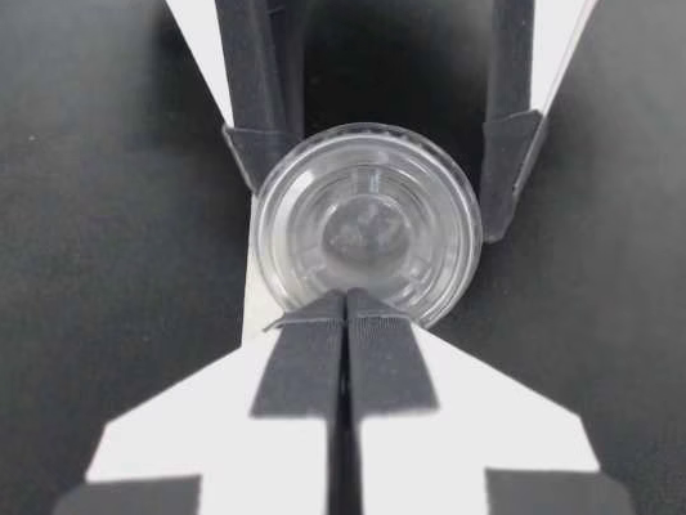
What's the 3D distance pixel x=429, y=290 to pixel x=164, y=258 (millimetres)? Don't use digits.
Seventy-six millimetres.
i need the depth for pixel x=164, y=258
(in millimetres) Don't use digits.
One hundred ninety-four millimetres.
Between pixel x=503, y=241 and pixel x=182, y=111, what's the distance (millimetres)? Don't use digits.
Eighty-nine millimetres.
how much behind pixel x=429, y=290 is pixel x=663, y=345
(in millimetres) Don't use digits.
Forty-four millimetres.
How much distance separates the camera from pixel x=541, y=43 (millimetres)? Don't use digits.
One hundred forty-eight millimetres.
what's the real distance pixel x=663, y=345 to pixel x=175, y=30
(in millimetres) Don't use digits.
One hundred fifty millimetres.
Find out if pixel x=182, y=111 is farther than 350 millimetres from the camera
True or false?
False.
